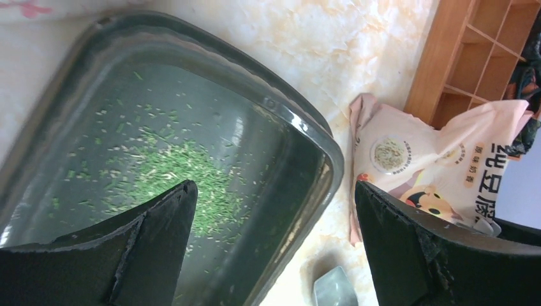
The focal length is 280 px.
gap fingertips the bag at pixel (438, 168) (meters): 0.259
